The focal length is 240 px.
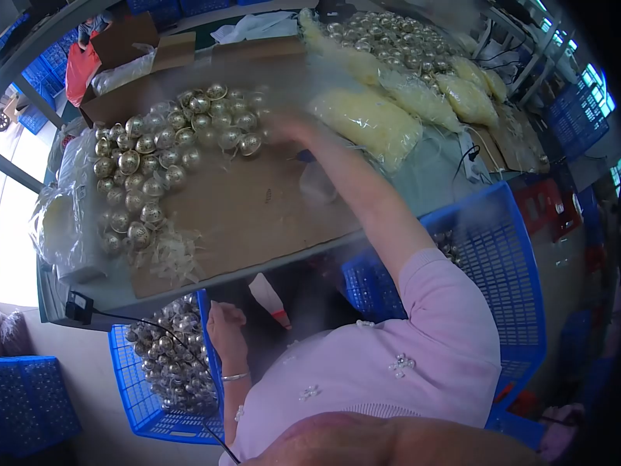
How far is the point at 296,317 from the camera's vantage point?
24.83 inches

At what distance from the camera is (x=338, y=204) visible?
19.77 inches

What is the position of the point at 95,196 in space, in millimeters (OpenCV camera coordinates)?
(-520, -91, 405)

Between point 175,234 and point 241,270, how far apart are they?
16.0 cm

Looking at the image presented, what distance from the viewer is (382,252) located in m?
0.319

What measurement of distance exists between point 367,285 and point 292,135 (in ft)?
2.194

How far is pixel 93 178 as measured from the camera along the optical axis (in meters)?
0.392

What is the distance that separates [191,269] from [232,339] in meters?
0.166

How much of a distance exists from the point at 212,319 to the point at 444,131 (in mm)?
824

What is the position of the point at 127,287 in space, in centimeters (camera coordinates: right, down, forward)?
(-40.5, 12.6, 41.1)

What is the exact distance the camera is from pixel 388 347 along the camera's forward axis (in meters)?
0.236

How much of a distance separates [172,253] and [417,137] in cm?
68.8

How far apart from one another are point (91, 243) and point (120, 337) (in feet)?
2.052

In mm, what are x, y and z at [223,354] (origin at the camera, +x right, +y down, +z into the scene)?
(-150, 224, 376)

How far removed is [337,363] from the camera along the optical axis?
266 mm

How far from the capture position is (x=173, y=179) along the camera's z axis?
444mm

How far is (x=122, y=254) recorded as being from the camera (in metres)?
0.424

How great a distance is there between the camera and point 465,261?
0.844 metres
